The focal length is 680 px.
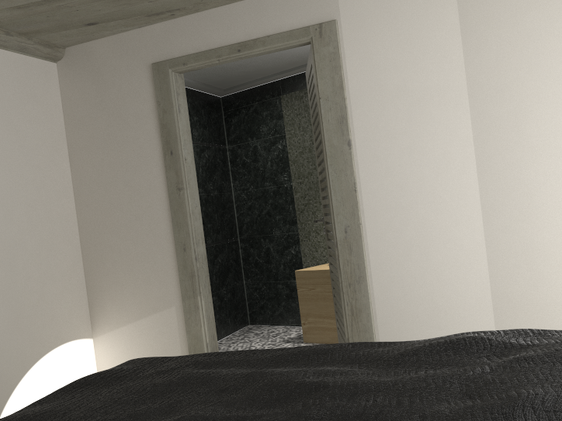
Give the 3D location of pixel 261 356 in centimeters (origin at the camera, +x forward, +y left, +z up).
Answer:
(269, 7, -57)

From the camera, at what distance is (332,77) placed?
4.37 meters

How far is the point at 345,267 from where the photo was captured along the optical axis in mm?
4405

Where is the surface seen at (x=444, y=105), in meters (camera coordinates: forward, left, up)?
(4.13, -1.01, 0.66)

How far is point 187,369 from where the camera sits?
8.56 feet

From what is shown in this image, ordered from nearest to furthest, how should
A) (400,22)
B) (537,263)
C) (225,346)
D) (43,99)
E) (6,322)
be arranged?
(537,263)
(400,22)
(6,322)
(43,99)
(225,346)

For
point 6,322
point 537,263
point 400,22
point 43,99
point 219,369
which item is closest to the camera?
point 219,369

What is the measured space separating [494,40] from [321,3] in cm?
114

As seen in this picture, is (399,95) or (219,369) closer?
(219,369)

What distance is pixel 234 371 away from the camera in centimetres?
247

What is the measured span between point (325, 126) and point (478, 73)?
1029 mm

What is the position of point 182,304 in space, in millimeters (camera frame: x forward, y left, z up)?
(5095, 718, -690)

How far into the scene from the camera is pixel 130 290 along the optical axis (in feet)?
17.5

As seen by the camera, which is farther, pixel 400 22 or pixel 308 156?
pixel 308 156

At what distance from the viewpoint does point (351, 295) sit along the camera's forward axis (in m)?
4.40

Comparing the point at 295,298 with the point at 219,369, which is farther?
the point at 295,298

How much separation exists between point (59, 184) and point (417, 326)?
9.64ft

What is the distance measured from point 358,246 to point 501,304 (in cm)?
97

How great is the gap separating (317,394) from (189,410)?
378mm

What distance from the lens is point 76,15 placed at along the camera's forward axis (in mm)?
4720

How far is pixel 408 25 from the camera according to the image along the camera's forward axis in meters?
4.19

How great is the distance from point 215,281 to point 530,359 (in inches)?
230

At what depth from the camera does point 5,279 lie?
476 centimetres
